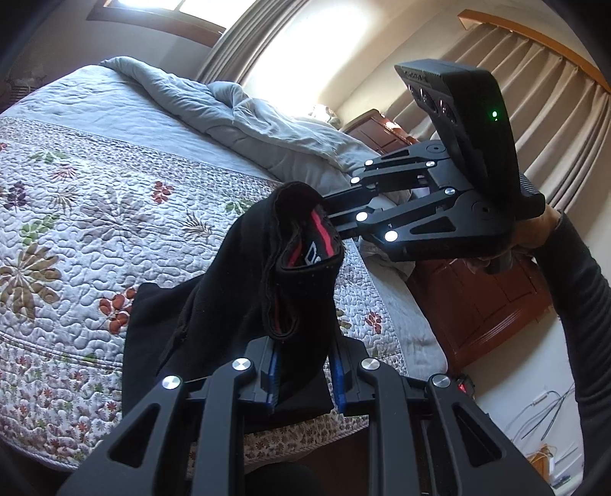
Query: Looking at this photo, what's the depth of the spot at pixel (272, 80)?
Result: In camera coordinates, the spot at pixel (272, 80) has a depth of 1567 millimeters.
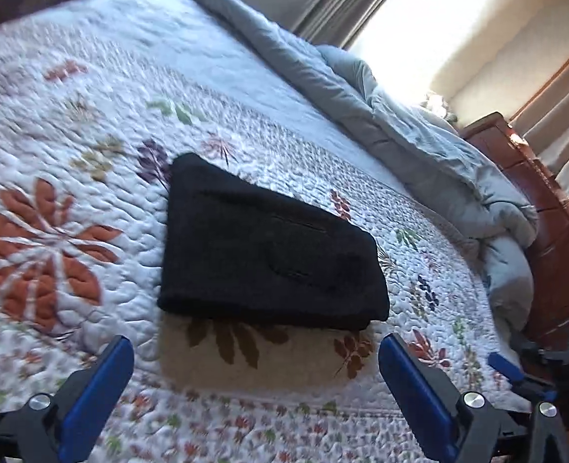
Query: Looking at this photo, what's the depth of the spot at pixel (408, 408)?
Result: In camera coordinates, the spot at pixel (408, 408) has a depth of 93 millimeters.
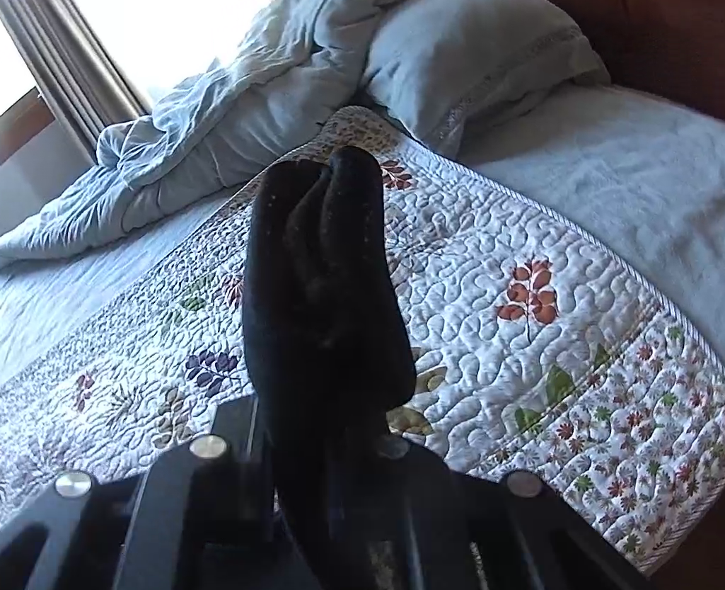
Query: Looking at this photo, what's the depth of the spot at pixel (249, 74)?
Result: In camera coordinates, the spot at pixel (249, 74) has a depth of 741 millimeters.
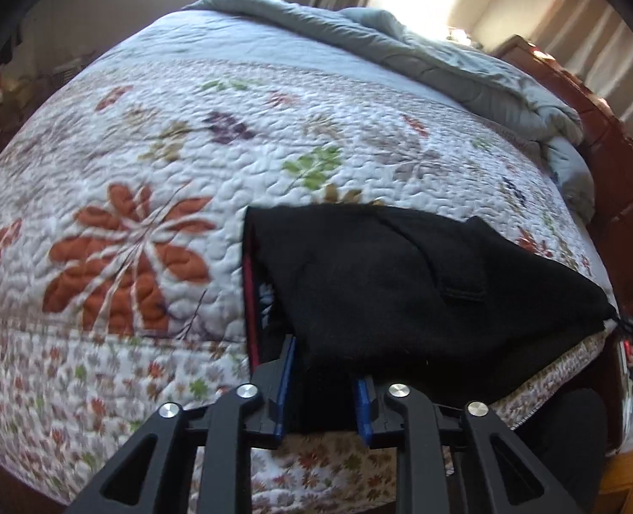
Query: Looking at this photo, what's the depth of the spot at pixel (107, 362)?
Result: In camera coordinates, the spot at pixel (107, 362) has a depth of 139 millimeters.
